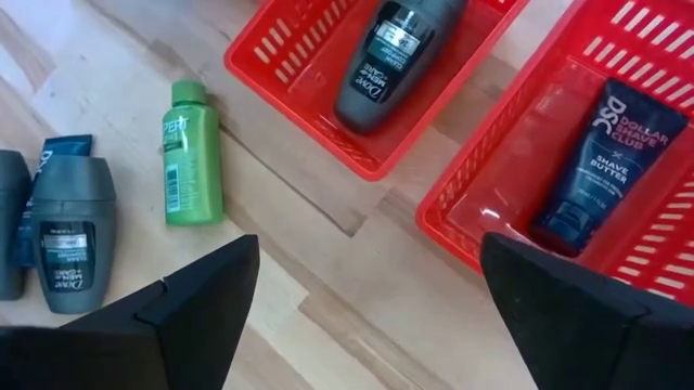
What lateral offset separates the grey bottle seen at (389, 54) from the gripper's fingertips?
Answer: 0.5 inches to the right
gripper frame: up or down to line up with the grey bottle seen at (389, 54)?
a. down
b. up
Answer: b.
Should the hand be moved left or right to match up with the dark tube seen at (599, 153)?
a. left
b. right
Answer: b.
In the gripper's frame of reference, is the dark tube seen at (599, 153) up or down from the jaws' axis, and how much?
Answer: 0.5 inches up
